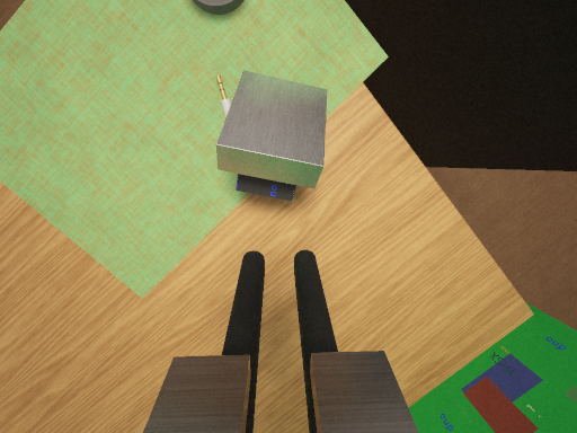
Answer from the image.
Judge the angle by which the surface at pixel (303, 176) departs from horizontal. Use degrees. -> 46°
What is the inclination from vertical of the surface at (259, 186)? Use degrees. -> 90°
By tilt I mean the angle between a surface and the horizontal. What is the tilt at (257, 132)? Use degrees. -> 44°
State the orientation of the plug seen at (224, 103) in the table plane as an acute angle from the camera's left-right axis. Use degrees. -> 75°
